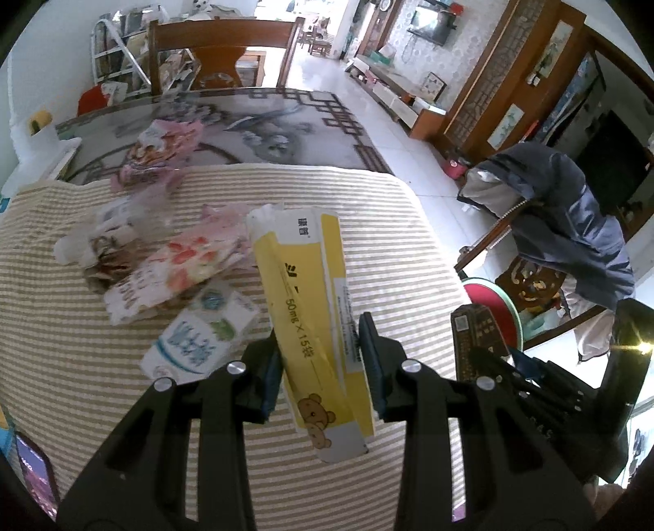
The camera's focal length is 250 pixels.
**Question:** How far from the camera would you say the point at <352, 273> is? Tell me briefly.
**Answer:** The point at <352, 273> sits 292 millimetres from the camera.

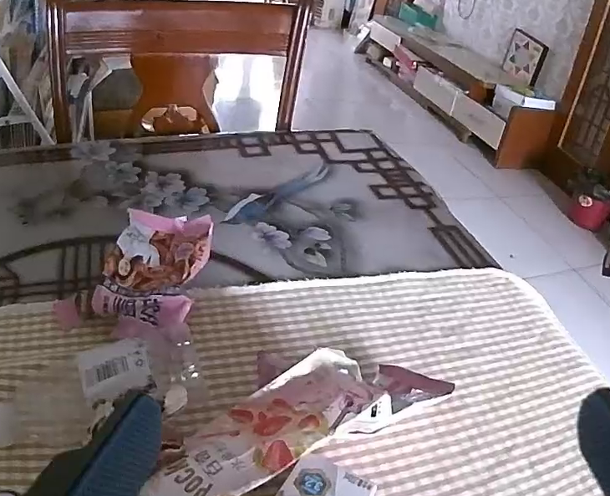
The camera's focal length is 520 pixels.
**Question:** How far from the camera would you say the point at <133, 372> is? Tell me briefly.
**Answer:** The point at <133, 372> sits 323 millimetres from the camera.

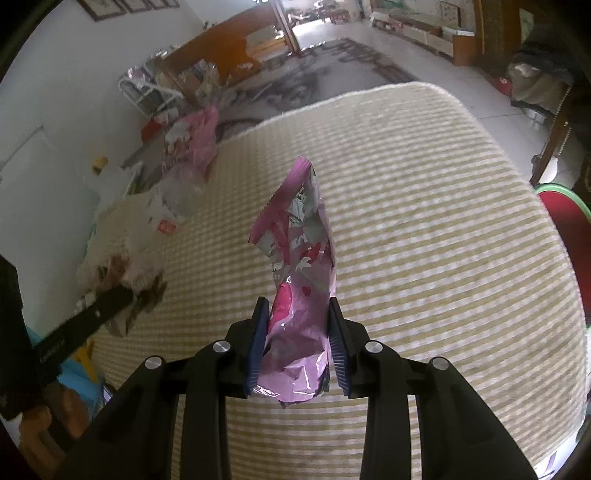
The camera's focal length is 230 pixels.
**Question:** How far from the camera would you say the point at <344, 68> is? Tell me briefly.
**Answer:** The point at <344, 68> sits 326 millimetres from the camera.

